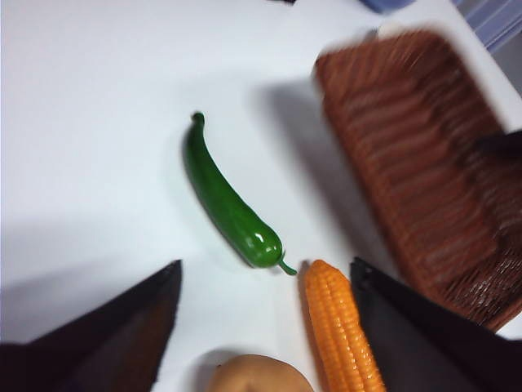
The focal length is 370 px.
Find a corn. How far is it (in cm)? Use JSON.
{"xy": [342, 335], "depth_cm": 27.9}
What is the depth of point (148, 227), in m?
0.295
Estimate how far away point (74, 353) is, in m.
0.071
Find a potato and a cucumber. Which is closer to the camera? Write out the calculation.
Potato: at (257, 376), depth ≈ 21.9 cm
Cucumber: at (229, 205), depth ≈ 30.7 cm
Compare the depths: 21.9 < 30.7
Answer: potato
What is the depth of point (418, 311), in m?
0.092
